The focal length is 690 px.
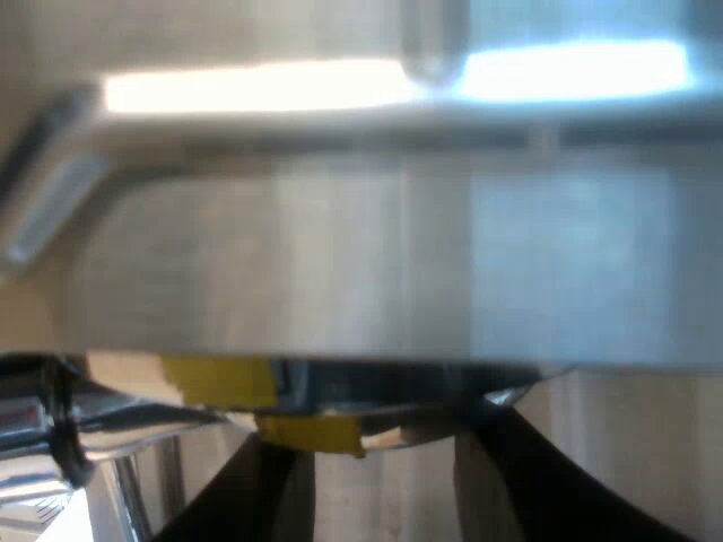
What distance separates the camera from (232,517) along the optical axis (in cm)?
7.3

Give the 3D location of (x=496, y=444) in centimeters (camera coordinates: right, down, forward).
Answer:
(1.6, 2.0, 8.7)

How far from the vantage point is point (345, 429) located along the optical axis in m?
0.087

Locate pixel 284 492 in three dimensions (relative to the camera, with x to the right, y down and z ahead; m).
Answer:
(-0.011, 0.026, 0.085)

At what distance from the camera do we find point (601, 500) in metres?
0.072

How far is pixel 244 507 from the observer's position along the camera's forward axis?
75 millimetres

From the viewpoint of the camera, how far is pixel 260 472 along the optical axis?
8.2 cm

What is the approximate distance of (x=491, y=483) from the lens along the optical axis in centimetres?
8.4

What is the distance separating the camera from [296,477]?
9.4 centimetres

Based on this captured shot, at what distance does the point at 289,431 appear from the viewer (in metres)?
0.088

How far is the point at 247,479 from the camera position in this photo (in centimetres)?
8.1
